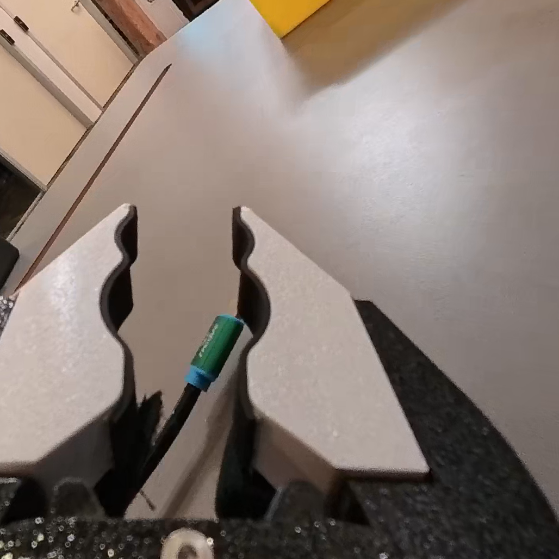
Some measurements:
Would the spot at (302, 204) be farther from the viewpoint than the HDMI plug @ (211, 351)?
(A) No
(B) Yes
=> B
how about the spot at (156, 470), is it farther than 8cm from the camera
(A) No
(B) Yes
=> B
Find the depth of the spot at (167, 226).
(A) 59.8cm
(B) 8.8cm
(C) 31.6cm
(D) 16.7cm
=> C
Check which of the spot at (64, 536) and the spot at (40, 20) is farther from the camera.
(A) the spot at (64, 536)
(B) the spot at (40, 20)
=> B
distance from camera to the spot at (466, 479)?
(A) 7.1cm
(B) 10.0cm
(C) 5.0cm
=> A
What is the depth value of the spot at (315, 314)?
(A) 19.8cm
(B) 9.5cm
(C) 41.4cm
(D) 86.6cm
=> B
How far do you reckon the HDMI plug @ (211, 351) is from the spot at (156, 470)?
(A) 50.6cm
(B) 5.8cm
(C) 24.6cm
(D) 12.0cm
=> B
How much is the distance from the spot at (40, 20) to the spot at (302, 204)?
(A) 516.3cm
(B) 341.2cm
(C) 149.0cm
(D) 225.5cm
=> A
